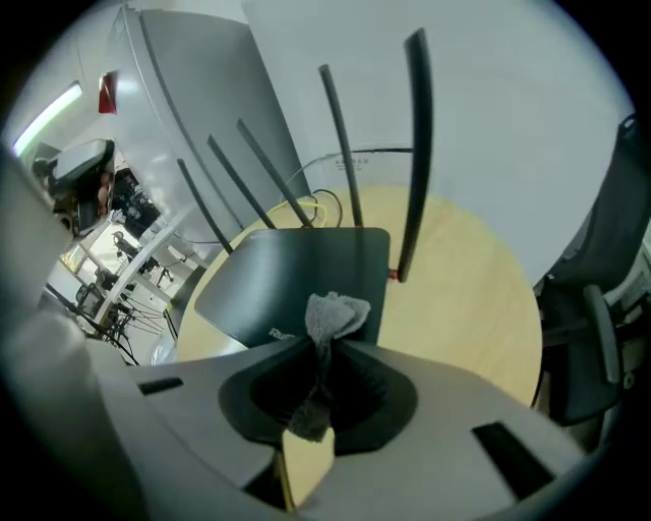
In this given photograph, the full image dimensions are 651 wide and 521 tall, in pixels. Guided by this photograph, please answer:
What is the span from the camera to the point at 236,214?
0.438 meters

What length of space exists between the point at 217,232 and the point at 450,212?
42.6 centimetres

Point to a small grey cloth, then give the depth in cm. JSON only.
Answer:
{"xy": [336, 314], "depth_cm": 10.1}

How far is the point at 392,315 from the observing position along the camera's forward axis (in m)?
0.151

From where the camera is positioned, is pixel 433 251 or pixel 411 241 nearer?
pixel 411 241

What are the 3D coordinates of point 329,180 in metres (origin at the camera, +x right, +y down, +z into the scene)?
(0.014, -0.260, 0.484)

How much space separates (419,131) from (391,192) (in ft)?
0.980

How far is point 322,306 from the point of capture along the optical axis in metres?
0.104

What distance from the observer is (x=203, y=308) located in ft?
0.560

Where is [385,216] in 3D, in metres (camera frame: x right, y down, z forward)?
(0.114, -0.079, 0.274)

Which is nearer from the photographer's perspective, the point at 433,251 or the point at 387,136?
the point at 433,251

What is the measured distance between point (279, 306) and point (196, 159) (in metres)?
0.439

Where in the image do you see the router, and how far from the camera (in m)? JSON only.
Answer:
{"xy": [290, 275], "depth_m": 0.173}

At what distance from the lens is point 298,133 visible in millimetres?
404

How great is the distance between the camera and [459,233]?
7.75 inches

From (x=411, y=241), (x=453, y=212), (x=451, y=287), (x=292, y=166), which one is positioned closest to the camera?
(x=411, y=241)

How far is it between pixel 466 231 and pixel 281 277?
29.0 cm

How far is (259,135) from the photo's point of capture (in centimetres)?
46.8

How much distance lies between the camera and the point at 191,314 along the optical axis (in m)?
0.231
